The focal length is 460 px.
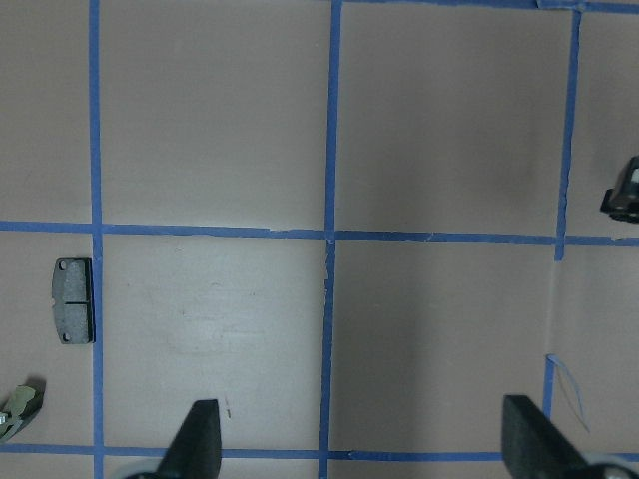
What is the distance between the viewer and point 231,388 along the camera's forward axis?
1.616ft

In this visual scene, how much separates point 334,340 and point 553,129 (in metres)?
0.316

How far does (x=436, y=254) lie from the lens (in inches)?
19.12

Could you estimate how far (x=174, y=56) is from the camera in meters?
0.463

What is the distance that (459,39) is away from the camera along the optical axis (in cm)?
46.8

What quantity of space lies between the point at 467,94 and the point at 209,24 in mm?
270

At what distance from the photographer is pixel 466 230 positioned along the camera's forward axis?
48.4 centimetres

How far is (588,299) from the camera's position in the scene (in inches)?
19.43

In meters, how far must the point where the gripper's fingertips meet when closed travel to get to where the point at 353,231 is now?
0.329

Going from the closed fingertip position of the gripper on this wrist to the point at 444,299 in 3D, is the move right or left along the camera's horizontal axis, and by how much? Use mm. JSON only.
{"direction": "right", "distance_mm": 117}

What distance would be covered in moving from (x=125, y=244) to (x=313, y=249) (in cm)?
19.3

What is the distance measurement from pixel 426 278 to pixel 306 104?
22.0cm

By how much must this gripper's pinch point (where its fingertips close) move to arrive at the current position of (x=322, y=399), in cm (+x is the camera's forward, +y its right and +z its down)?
(33.5, -1.2, 11.2)

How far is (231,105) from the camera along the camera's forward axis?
0.468 metres

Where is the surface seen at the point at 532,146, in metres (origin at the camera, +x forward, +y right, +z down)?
(0.479, 0.218, -0.099)

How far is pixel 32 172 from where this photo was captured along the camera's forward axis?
1.539 feet

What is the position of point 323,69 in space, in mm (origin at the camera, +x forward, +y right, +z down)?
(467, 2, -174)

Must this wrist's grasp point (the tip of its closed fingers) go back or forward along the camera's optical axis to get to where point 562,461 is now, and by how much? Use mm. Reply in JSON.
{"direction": "back", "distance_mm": 51}

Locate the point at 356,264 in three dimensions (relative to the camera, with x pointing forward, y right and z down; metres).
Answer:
(0.485, 0.036, 0.025)

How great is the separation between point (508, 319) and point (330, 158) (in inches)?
10.03

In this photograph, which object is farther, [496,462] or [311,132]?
[496,462]

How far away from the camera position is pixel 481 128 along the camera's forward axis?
476mm

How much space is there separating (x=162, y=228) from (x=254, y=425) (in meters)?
0.231
